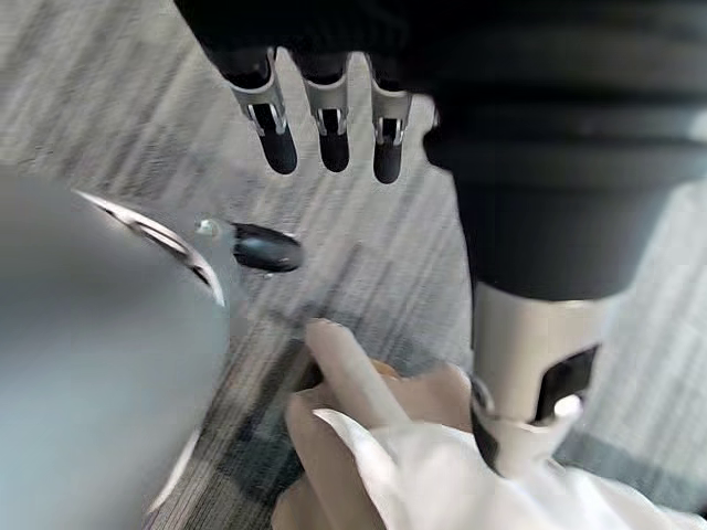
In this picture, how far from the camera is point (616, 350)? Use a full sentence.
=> Point (616, 350) is at a depth of 76.7 centimeters.
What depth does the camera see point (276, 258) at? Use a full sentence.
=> Relative to the camera, point (276, 258) sits at a depth of 54.8 centimeters.
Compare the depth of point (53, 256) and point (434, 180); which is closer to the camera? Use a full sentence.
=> Of point (53, 256) and point (434, 180), the shallower in depth is point (53, 256).
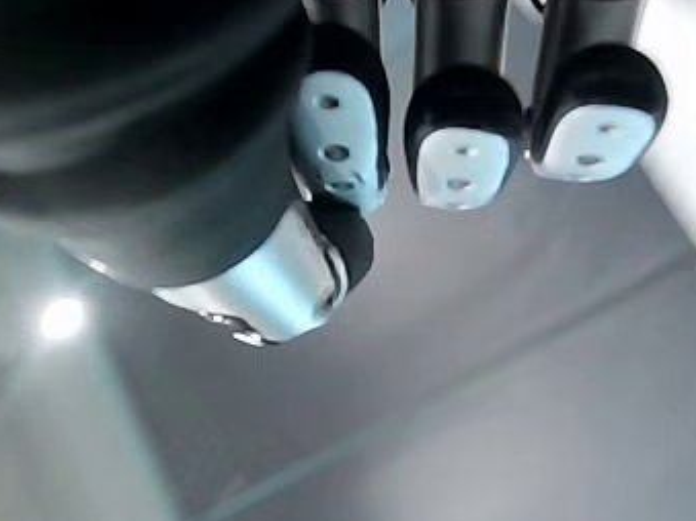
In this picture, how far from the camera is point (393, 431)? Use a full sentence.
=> Point (393, 431) is at a depth of 125.8 centimeters.
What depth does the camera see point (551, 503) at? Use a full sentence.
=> Relative to the camera, point (551, 503) sits at a depth of 114.9 centimeters.
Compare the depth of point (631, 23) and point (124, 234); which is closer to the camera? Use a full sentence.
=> Of point (631, 23) and point (124, 234), the shallower in depth is point (124, 234).
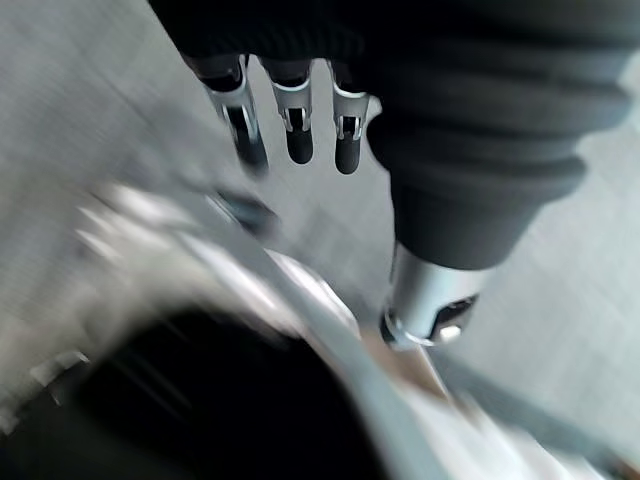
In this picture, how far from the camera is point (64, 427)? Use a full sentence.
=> Point (64, 427) is at a depth of 13.0 centimeters.
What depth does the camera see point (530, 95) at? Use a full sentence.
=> Relative to the camera, point (530, 95) sits at a depth of 4.8 centimeters.
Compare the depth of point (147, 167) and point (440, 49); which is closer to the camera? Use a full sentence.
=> Of point (147, 167) and point (440, 49), the shallower in depth is point (440, 49).
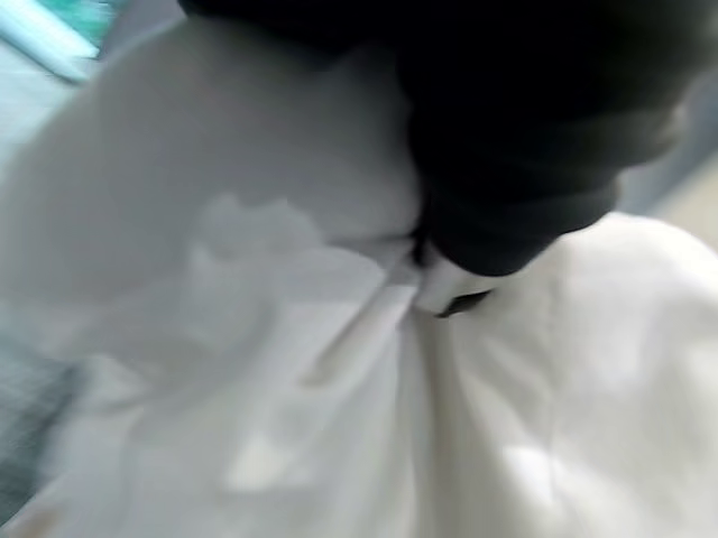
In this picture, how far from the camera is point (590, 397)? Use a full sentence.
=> Point (590, 397) is at a depth of 11.0 centimeters.
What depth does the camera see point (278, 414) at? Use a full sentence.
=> Relative to the camera, point (278, 414) sits at a depth of 8.2 centimeters.
